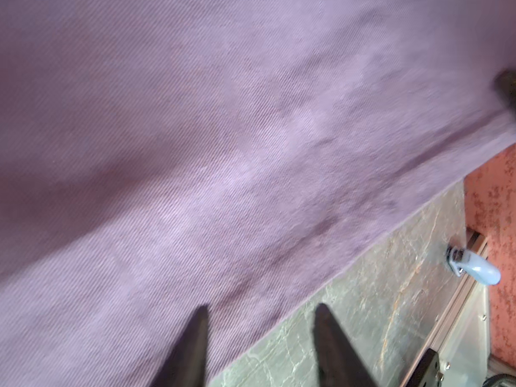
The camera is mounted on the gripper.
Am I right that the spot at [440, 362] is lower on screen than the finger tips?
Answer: Yes.
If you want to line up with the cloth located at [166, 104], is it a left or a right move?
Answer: For the cloth located at [166, 104], it's left.
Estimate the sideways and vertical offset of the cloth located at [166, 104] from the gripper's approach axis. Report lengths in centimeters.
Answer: You'd move 4.1 centimeters left and 5.1 centimeters up.
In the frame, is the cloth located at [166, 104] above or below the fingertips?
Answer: In the frame, the cloth located at [166, 104] is above the fingertips.
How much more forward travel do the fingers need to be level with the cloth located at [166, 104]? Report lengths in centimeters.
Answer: Roughly 6.3 centimeters ahead of the tips.
